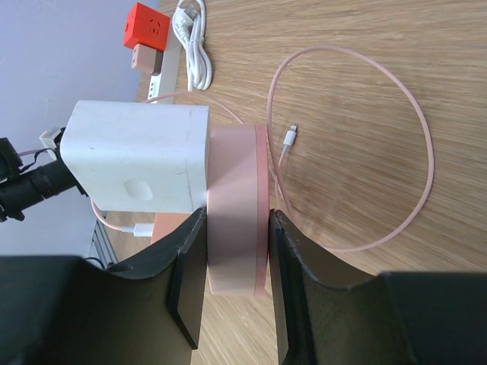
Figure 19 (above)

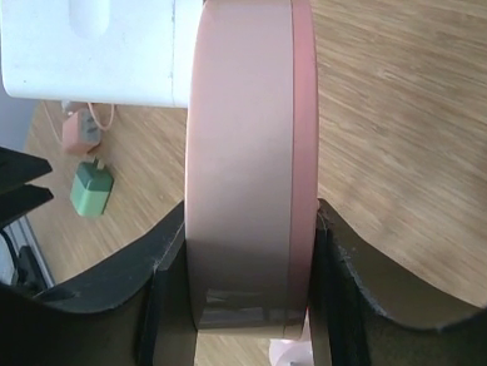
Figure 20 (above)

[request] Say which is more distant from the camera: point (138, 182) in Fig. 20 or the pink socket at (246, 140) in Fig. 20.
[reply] point (138, 182) in Fig. 20
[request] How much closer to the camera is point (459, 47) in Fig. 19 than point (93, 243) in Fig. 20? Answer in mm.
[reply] 347 millimeters
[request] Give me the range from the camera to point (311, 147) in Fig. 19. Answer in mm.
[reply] about 274 millimeters
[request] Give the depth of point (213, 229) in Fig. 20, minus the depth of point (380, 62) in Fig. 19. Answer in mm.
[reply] -125 millimeters
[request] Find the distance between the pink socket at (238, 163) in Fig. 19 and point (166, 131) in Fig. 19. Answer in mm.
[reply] about 34 millimeters
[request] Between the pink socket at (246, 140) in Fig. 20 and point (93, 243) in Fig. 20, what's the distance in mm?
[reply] about 468 millimeters
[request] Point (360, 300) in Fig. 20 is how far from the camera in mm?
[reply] about 78 millimeters
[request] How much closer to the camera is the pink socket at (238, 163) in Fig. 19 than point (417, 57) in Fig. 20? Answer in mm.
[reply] 116 millimeters
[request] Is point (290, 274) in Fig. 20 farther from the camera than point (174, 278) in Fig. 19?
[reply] yes
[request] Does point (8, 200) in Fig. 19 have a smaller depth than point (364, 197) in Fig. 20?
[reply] no
